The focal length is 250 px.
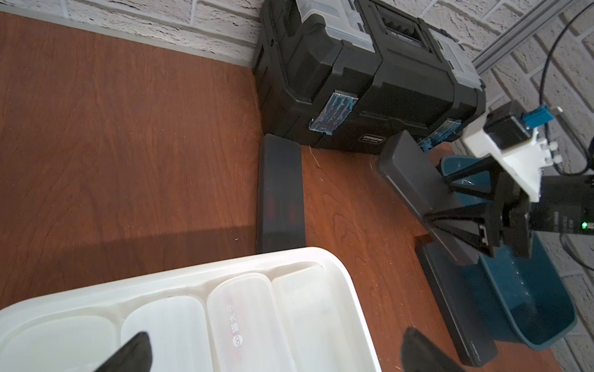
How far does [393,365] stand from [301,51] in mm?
436

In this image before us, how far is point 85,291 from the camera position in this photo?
0.193 meters

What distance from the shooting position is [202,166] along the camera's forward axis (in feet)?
1.216

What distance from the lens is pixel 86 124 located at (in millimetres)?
317

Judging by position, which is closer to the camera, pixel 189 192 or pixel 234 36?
pixel 189 192

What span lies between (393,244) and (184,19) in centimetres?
53.3

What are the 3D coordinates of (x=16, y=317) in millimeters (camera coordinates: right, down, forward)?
(-206, 90, 168)

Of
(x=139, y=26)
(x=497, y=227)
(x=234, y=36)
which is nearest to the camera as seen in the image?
(x=497, y=227)

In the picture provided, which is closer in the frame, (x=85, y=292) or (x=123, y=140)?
(x=85, y=292)

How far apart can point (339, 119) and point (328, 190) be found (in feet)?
0.401

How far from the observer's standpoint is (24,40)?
1.066 ft

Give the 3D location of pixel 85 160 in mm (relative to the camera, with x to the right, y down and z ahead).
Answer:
(-264, -29, 298)

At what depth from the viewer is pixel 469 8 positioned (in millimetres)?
585

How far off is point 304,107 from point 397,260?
0.305 m

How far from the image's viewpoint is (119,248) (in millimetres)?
277

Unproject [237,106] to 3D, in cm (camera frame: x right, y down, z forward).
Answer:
(-10.8, -13.1, 44.9)

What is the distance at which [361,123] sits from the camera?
437 mm

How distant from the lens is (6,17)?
0.326 meters

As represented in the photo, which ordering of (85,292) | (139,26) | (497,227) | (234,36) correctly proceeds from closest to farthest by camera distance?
(85,292) < (497,227) < (139,26) < (234,36)

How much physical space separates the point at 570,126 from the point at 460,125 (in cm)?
29.4

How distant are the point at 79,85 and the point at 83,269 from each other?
0.240 metres

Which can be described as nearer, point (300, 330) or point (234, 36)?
point (300, 330)

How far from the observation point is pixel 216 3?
43.1cm
